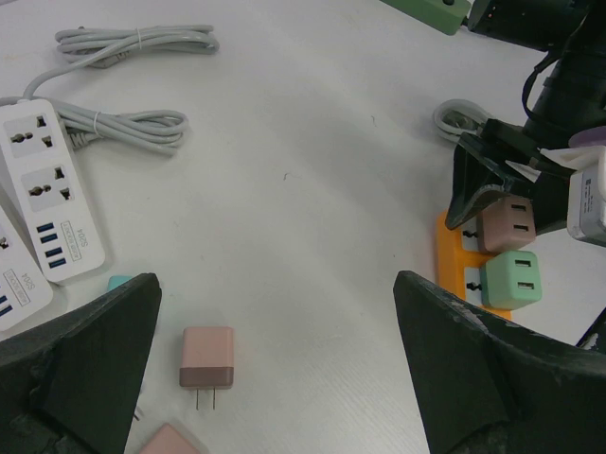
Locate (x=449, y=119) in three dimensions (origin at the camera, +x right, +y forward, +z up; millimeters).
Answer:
(174, 497, 128)

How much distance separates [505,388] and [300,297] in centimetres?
30.0

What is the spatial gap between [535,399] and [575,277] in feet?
1.43

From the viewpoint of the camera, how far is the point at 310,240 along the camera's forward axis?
40.0 cm

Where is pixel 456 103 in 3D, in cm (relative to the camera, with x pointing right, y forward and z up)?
(18.4, 49.9, 14.8)

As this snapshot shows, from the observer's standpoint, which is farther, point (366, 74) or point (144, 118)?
point (366, 74)

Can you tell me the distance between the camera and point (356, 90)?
50.4 centimetres

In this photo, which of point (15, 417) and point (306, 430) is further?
point (306, 430)

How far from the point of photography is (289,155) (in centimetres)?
44.2

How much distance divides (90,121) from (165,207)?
109 millimetres

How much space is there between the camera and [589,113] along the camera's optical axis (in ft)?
0.92

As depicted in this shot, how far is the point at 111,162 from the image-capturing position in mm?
403

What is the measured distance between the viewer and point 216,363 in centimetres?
30.9

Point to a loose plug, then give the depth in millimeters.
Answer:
(207, 356), 311 millimeters

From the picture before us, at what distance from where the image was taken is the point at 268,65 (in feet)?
1.64

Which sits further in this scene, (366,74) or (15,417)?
(366,74)

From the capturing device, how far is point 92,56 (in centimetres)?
42.4

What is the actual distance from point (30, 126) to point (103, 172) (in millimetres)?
77
